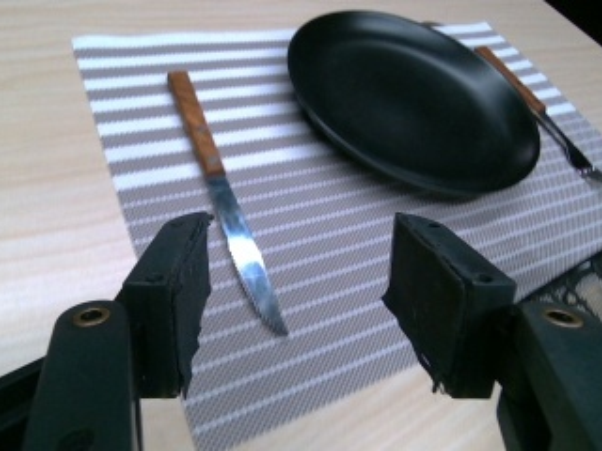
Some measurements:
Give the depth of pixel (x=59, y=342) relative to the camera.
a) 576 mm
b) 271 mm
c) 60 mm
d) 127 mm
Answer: c
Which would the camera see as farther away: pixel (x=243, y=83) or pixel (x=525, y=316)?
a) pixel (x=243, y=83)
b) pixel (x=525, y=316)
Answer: a
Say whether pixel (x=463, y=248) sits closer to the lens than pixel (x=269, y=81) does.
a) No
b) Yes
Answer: b
